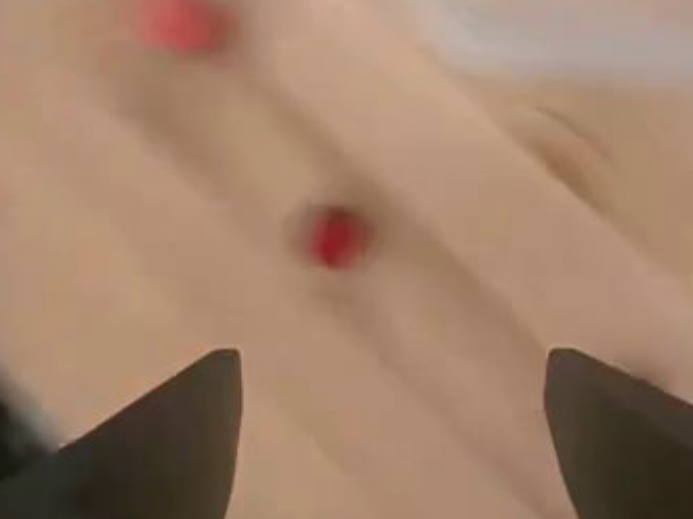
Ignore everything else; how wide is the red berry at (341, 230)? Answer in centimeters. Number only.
2.2

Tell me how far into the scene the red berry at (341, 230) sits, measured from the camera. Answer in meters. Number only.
0.241

